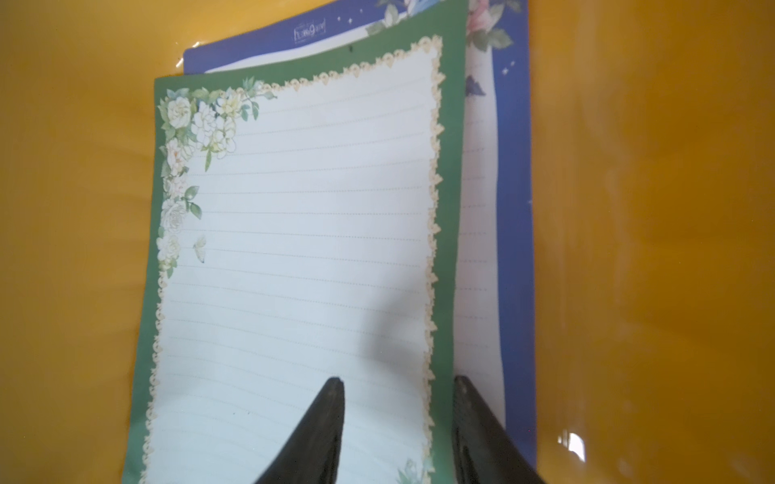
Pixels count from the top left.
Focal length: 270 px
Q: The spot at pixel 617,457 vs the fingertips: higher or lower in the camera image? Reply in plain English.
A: The spot at pixel 617,457 is lower in the camera image.
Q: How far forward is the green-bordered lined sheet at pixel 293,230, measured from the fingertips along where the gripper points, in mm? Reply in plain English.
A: The along-axis distance from the fingertips to the green-bordered lined sheet at pixel 293,230 works out to 46 mm.
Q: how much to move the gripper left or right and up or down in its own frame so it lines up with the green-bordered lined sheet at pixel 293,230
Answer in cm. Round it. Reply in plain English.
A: Aligning the claw with the green-bordered lined sheet at pixel 293,230 in the gripper frame takes 4 cm left and 4 cm up.
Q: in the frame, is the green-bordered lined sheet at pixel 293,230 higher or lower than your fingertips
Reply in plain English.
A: In the frame, the green-bordered lined sheet at pixel 293,230 appears higher than the fingertips.
